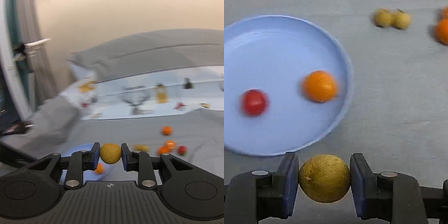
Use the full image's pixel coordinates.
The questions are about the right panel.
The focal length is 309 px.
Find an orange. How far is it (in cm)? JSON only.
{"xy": [320, 86], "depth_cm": 35.6}
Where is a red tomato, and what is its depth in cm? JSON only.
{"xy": [254, 102], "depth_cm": 34.1}
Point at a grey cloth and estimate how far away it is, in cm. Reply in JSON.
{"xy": [417, 107], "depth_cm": 37.8}
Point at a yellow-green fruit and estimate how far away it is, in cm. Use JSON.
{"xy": [324, 178], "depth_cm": 12.6}
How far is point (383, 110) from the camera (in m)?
0.374
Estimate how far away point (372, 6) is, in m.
0.465
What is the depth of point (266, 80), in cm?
38.0
